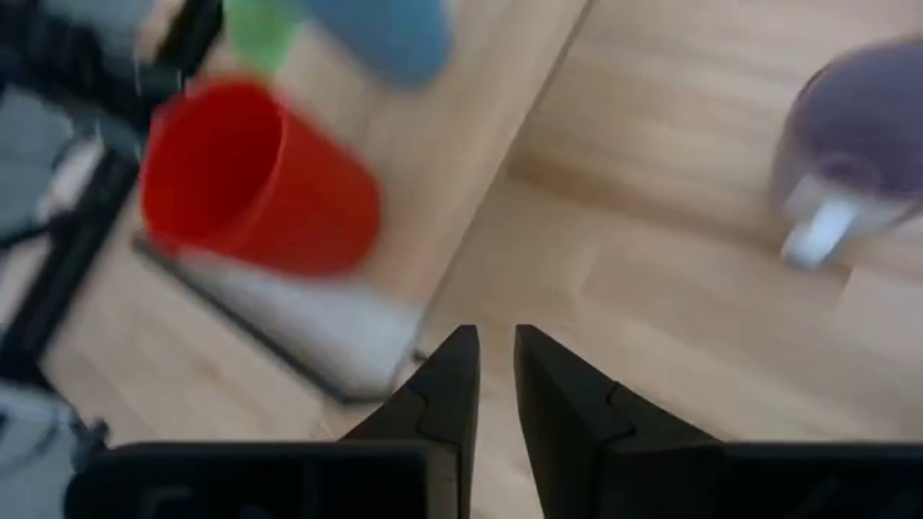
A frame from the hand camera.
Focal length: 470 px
Approach-axis distance from fingertips to the purple-grey mug at (854, 139), please.
A. 0.382 m
B. 1.624 m
C. 0.185 m
D. 0.787 m
C
how far is the purple-grey mug at (854, 139) off the gripper centerline, left or right?
A. right by 0.222 m
B. left by 0.222 m
A
Where is the purple-grey mug at (854, 139) vertically relative to where my hand is pointing, in the wrist camera image?
A. down by 0.028 m
B. up by 0.028 m
B
